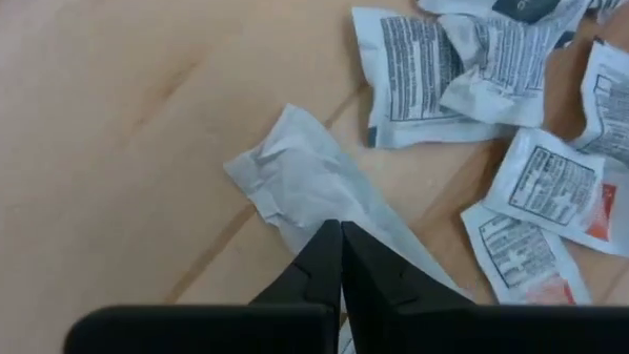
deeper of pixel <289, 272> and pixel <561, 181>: Pixel <561, 181>
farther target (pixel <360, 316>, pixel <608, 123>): Pixel <608, 123>
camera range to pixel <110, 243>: 98 mm
